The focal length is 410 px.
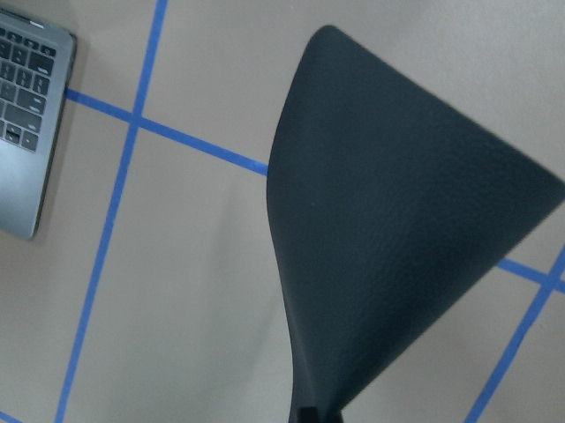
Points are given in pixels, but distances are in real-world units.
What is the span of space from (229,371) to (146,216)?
17.8 centimetres

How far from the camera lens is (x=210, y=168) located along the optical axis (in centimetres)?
37.9

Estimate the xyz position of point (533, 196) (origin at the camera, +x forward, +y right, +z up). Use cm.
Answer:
(11.2, 6.9, 0.4)

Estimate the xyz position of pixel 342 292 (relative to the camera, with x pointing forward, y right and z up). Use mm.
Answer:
(128, 19, -26)

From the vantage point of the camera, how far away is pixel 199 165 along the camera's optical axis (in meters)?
0.380

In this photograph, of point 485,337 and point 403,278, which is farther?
point 485,337

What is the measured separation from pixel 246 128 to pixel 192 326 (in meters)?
0.207

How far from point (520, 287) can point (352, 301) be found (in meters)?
0.288

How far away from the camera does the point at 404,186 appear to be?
12.0 cm

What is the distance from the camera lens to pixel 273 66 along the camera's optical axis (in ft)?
1.149

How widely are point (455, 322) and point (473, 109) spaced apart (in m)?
0.184

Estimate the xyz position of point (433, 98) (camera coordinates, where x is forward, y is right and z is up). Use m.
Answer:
(0.121, 0.045, 0.033)

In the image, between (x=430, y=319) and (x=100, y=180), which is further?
(x=100, y=180)

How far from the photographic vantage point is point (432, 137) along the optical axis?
11.8 centimetres

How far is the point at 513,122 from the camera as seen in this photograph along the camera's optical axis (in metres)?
0.323

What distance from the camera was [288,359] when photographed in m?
0.400

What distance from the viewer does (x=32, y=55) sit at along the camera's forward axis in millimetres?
384

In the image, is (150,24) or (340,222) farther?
(150,24)

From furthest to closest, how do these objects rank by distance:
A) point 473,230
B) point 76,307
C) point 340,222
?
point 76,307
point 340,222
point 473,230

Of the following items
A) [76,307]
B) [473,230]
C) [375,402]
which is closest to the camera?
[473,230]

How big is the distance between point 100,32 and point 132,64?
0.141ft

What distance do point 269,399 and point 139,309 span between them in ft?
0.534

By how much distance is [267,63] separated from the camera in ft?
1.151
